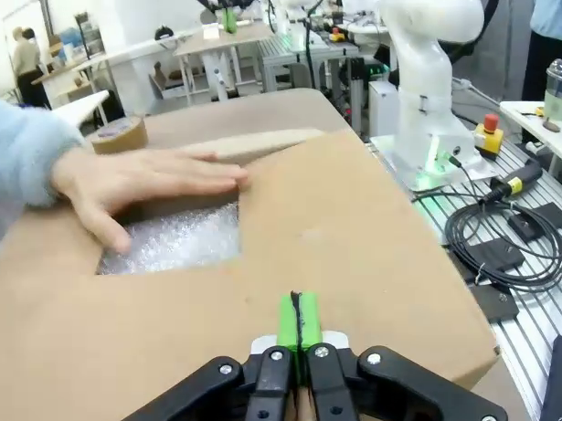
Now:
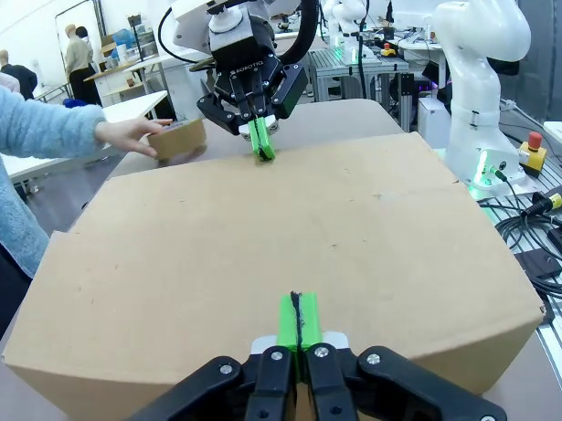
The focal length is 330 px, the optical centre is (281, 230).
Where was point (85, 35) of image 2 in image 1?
[32, 36]
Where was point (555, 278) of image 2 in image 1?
[517, 268]
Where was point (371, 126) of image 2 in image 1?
[314, 118]
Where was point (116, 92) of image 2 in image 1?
[64, 93]
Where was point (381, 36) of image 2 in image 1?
[330, 21]
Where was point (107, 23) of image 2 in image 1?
[54, 22]
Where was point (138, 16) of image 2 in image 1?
[84, 14]
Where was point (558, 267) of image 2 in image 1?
[521, 256]
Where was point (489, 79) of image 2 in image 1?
[439, 62]
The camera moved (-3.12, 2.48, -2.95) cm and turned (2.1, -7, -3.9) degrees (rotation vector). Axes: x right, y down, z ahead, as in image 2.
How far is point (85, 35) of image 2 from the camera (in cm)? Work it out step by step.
Same point in image 1: (32, 36)
Lens distortion: too large to triangulate
Depth by eye ≈ 308.5 cm
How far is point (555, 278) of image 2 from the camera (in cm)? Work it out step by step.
Same point in image 1: (517, 268)
Lens distortion: too large to triangulate
Depth by eye ≈ 41.2 cm
